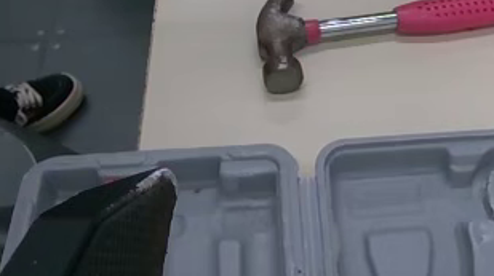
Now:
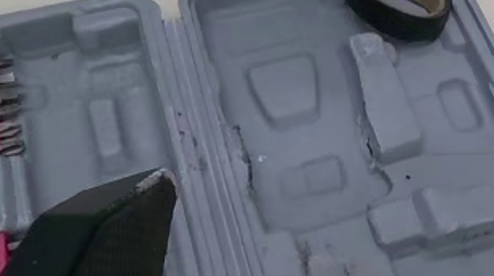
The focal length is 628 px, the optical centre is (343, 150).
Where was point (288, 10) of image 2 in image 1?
[414, 181]
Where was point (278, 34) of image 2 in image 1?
[402, 203]
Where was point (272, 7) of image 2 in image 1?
[400, 176]
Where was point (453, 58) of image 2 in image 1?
out of view
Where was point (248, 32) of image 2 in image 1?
[374, 197]
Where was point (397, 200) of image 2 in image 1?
out of view
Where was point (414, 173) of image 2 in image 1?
out of view
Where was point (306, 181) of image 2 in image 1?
out of view
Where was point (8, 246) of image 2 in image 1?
out of view
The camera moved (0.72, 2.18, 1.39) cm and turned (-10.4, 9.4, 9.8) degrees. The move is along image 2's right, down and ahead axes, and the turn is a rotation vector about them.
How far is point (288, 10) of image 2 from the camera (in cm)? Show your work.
Match in image 1: (414, 181)
Lens distortion: small
With the camera's turn undone = (414, 181) rotated by (10.4, -9.4, -9.8) degrees = (305, 63)
Disparity in y = 63 - 10 = 53 px
Pixels from centre = 63 - 150 = -87 px
Depth = (focal length * move down - pixels from centre * move ahead) / disparity = (628 * 2.18 - (-87) * 1.39) / 53 = (1369.04 - (-120.93)) / 53 = 1489.97 / 53 = 28.1 cm
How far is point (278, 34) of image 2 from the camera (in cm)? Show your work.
Match in image 1: (402, 203)
Lens distortion: small
With the camera's turn undone = (402, 203) rotated by (10.4, -9.4, -9.8) degrees = (297, 87)
Disparity in y = 87 - 34 = 53 px
Pixels from centre = 87 - 150 = -63 px
Depth = (focal length * move down - pixels from centre * move ahead) / disparity = (628 * 2.18 - (-63) * 1.39) / 53 = (1369.04 - (-87.57)) / 53 = 1456.61 / 53 = 27.5 cm
